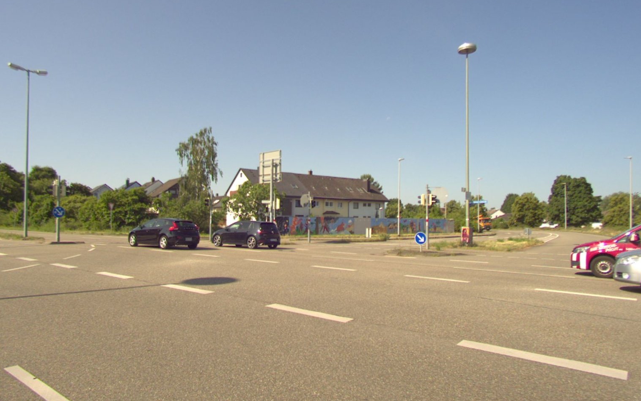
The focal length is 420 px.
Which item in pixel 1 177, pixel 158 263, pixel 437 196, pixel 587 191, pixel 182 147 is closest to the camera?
pixel 158 263

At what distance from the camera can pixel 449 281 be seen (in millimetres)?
9992

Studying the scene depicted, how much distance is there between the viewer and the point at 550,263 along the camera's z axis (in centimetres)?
1719

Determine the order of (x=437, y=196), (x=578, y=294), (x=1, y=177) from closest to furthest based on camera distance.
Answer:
1. (x=578, y=294)
2. (x=437, y=196)
3. (x=1, y=177)

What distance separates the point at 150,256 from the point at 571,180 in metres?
87.0

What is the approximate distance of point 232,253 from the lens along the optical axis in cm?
1819

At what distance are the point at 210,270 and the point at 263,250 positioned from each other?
10284mm

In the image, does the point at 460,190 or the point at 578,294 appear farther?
the point at 460,190

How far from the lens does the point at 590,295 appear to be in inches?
332

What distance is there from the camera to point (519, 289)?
29.7ft

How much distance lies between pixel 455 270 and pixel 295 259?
18.3ft

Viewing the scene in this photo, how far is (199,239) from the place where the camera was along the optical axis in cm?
1810

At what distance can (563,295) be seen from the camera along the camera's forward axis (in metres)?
8.35

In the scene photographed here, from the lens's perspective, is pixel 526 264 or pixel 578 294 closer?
pixel 578 294

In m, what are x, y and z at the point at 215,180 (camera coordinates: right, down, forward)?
(-14.30, -2.69, 56.16)

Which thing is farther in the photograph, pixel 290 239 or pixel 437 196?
pixel 437 196

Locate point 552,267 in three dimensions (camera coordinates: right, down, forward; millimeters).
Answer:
(8061, 2274, 15484)

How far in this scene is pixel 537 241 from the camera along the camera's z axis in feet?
107

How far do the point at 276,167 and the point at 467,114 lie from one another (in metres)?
12.4

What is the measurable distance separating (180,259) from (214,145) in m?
41.5

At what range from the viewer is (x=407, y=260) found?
17.2m

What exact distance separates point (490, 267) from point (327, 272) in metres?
6.38

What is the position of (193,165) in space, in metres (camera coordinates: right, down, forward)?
(-16.25, -4.37, 52.59)
